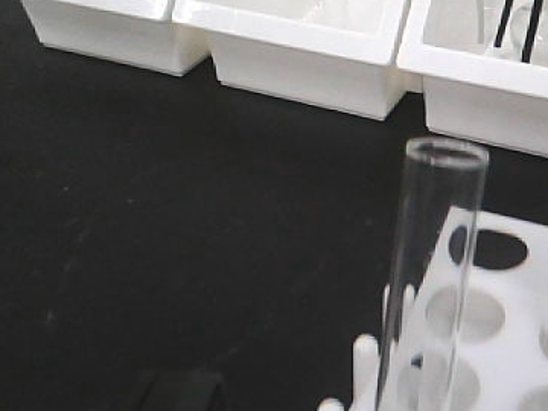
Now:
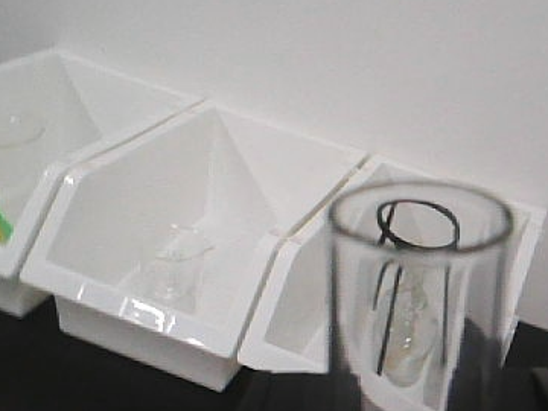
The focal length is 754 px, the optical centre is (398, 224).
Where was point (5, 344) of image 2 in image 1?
[170, 97]
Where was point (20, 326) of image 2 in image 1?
[181, 82]
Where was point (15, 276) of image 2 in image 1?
[168, 18]
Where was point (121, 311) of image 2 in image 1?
[274, 36]
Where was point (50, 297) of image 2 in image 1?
[206, 52]
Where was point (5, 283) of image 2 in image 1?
[158, 33]
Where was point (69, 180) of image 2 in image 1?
out of view
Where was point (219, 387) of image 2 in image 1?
[381, 115]
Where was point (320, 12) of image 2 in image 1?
out of view
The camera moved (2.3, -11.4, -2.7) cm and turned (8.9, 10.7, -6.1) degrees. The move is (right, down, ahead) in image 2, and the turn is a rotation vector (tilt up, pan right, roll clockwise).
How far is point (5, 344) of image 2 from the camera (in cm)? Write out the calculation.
Match in image 1: (170, 97)
Lens distortion: small
Without the rotation = (170, 97) rotated by (-8.9, -10.7, 6.1) degrees = (21, 178)
Shift in y = 178 - 344 = -166 px
Pixels from centre = 178 - 224 = -46 px
Depth = (focal length × move down - pixels from centre × move ahead) / shift = (754 × (-11.4) - (-46) × (-2.7)) / (-166) = (-8595.6 - 124.2) / (-166) = -8719.8 / (-166) = 52.5 cm
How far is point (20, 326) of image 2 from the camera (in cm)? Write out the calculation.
Match in image 1: (181, 82)
Lens distortion: small
Without the rotation = (181, 82) rotated by (-8.9, -10.7, 6.1) degrees = (36, 164)
Shift in y = 164 - 326 = -162 px
Pixels from centre = 164 - 224 = -60 px
Depth = (focal length × move down - pixels from centre × move ahead) / shift = (754 × (-11.4) - (-60) × (-2.7)) / (-162) = (-8595.6 - 162) / (-162) = -8757.6 / (-162) = 54.1 cm
